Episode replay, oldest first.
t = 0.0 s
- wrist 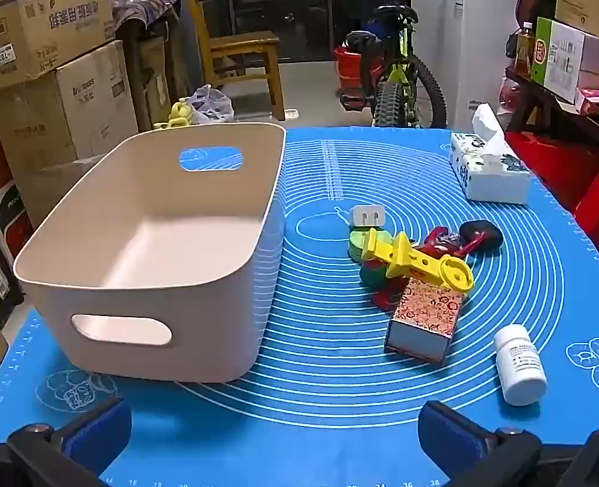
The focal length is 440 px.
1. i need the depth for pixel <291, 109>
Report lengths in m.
2.319 metres
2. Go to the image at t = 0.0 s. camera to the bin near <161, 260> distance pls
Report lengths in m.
0.486 metres
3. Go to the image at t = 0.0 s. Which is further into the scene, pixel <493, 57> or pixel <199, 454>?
Pixel <493, 57>
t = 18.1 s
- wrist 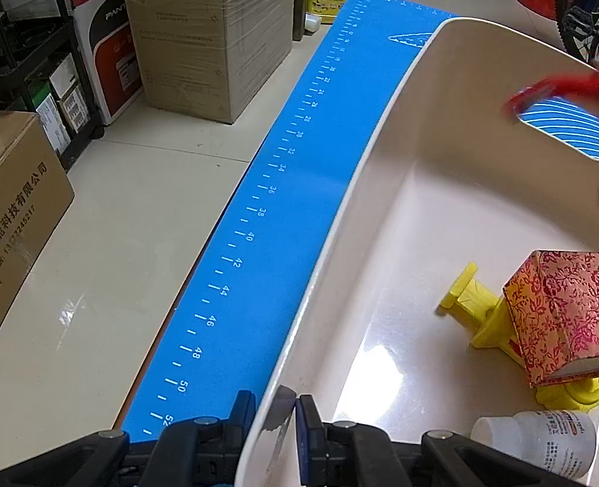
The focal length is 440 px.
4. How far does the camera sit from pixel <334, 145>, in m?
0.318 metres
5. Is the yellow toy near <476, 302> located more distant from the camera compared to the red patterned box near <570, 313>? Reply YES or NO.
YES
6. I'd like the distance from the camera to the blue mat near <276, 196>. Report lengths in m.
0.287 metres
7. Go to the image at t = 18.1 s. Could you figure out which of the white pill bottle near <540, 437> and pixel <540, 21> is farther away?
Pixel <540, 21>
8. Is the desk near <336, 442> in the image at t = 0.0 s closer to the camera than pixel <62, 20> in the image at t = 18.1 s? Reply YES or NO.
YES
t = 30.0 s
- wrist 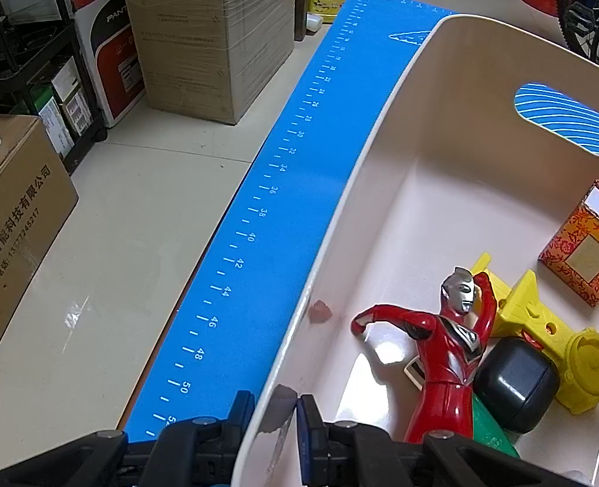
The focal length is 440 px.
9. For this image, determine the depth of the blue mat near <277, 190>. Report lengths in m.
0.290 metres
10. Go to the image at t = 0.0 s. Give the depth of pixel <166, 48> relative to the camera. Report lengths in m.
1.722 metres
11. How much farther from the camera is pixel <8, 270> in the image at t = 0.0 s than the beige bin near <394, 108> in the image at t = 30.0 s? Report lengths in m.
0.922 metres
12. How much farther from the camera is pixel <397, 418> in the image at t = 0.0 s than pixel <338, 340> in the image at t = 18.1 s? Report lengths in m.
0.089 metres
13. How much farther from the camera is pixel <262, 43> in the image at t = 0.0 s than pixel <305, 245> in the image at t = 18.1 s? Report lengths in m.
1.683 metres
